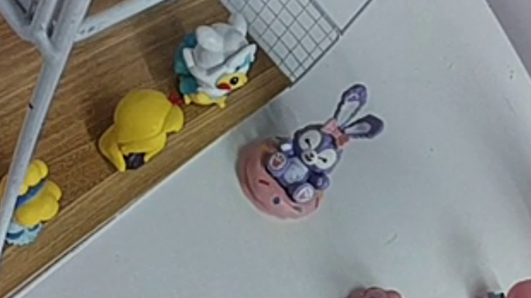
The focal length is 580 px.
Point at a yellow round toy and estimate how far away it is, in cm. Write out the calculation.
Pixel: (144, 117)
Edges: (116, 109), (161, 149)
Span in the image = √((161 − 116)² + (149 − 109)²) = 60 px
Real span ≈ 3.4 cm
Depth = focal length × real span / span in the image = 580 × 3.4 / 60 = 32.9 cm
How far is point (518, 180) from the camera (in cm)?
61.0
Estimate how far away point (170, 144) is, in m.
0.373
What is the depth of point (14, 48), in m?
0.340
